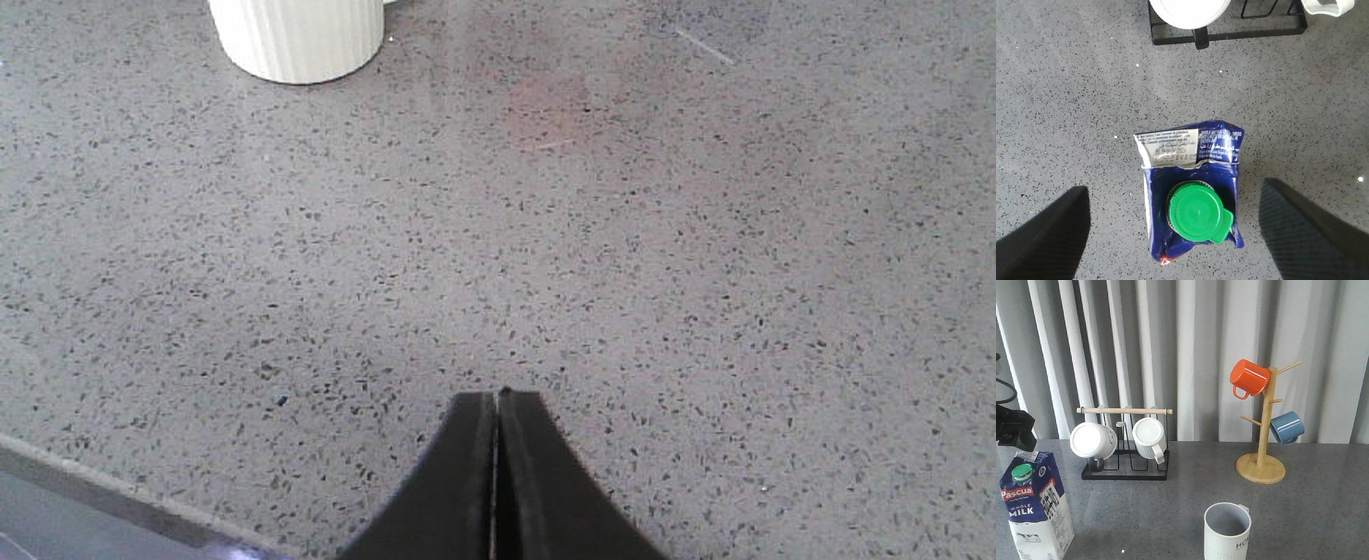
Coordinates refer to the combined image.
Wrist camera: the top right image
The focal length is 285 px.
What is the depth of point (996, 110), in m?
0.384
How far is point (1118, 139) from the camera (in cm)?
38.2
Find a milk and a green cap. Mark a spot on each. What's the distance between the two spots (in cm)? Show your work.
Milk: at (1190, 198), depth ≈ 17.1 cm
Green cap: at (1196, 213), depth ≈ 16.9 cm
Offset across the image ≈ 0.9 cm
Depth offset = 17.1 - 16.9 = 0.2 cm
Total distance = √(offset across the image² + depth offset²) = √(0.9² + 0.2²) = 0.9 cm
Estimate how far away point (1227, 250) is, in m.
0.351
